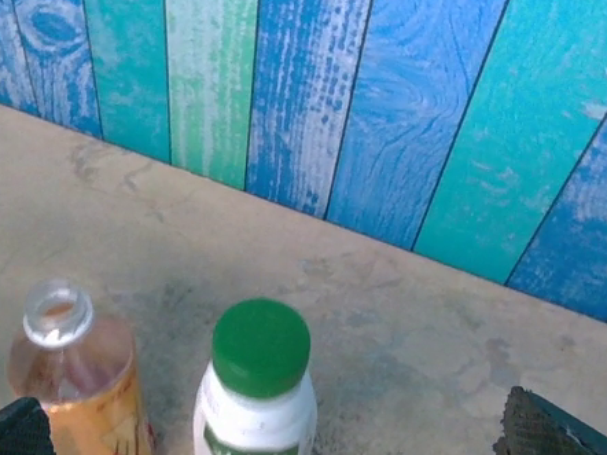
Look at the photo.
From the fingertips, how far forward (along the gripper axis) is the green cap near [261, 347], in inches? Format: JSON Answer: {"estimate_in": 3.9}
